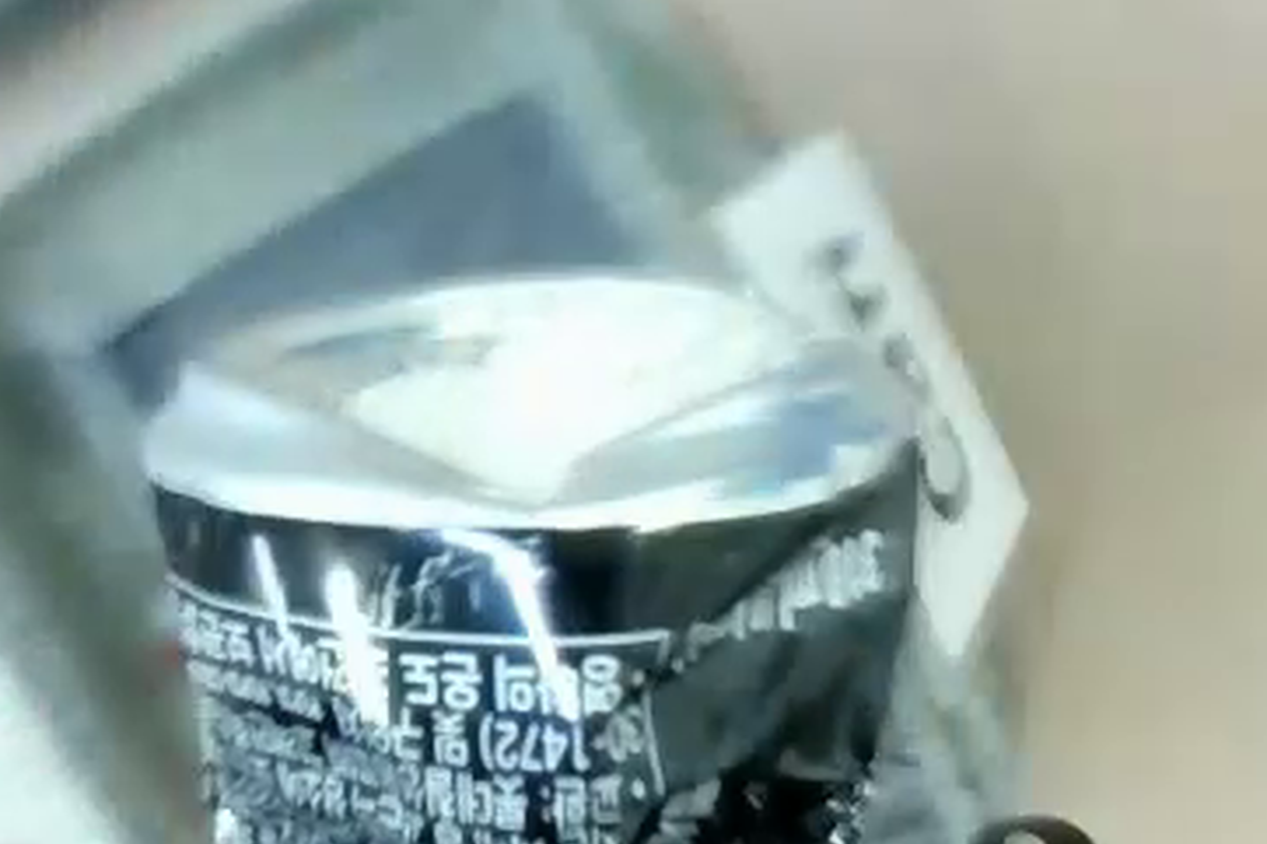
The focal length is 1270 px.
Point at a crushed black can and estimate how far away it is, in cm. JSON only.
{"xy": [544, 555], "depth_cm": 8.5}
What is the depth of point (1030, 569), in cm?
32.3
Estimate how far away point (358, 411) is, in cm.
9.8
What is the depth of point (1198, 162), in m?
0.275
